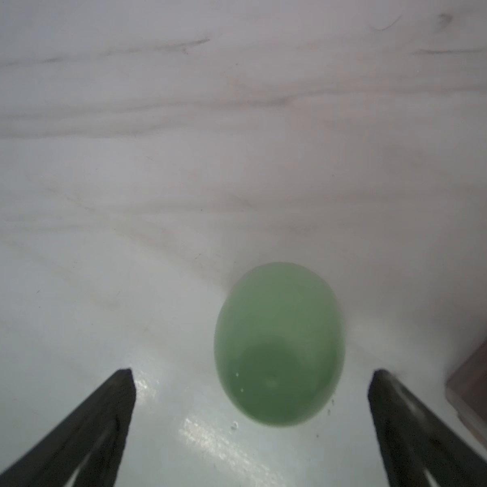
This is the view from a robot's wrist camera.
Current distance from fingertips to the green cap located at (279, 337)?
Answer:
About 2.2 cm
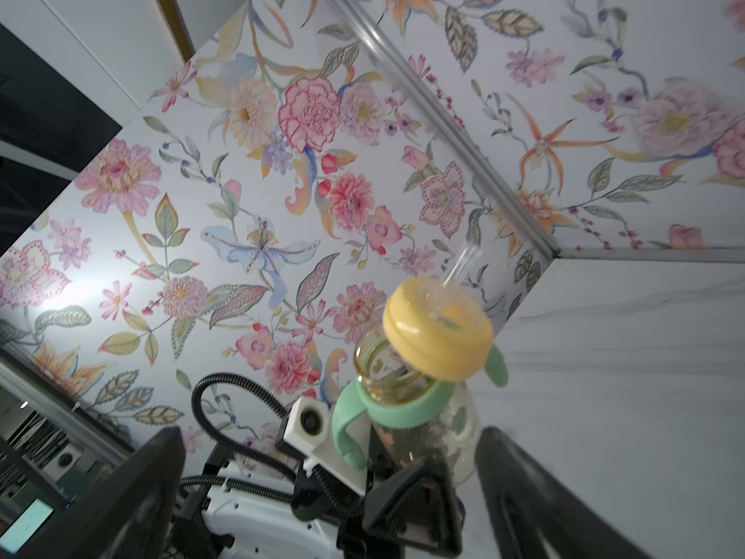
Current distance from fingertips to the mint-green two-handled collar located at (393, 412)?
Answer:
About 9.6 cm
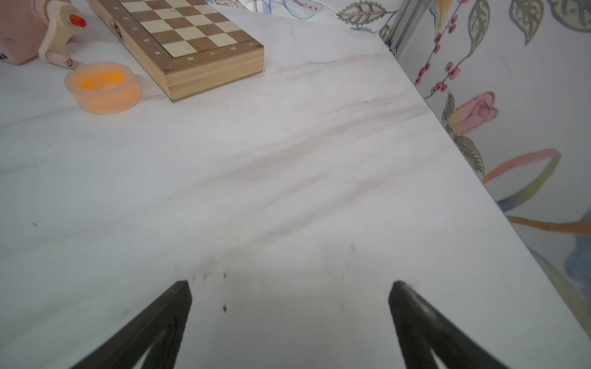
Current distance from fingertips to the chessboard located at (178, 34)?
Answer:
About 29.1 cm
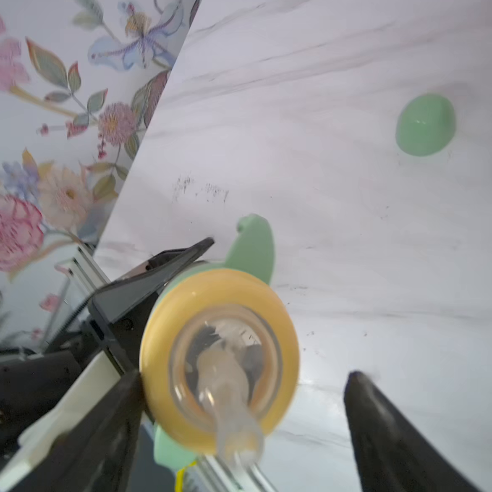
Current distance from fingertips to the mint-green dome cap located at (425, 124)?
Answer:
About 31.8 cm
